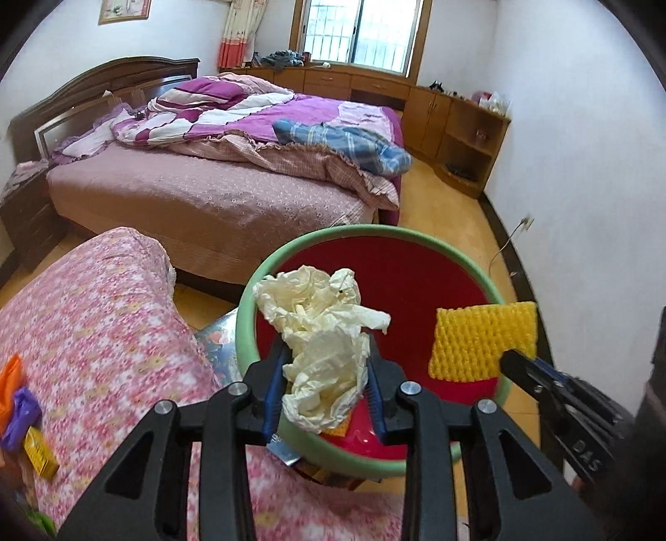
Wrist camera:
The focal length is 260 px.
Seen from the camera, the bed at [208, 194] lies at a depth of 57 centimeters.
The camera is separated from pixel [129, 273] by 21 centimeters.
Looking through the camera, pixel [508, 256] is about 127 centimeters away.
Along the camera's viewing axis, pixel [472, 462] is 5 centimeters out.
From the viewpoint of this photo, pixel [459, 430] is 6 centimeters away.
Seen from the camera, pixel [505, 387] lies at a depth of 16 centimeters.
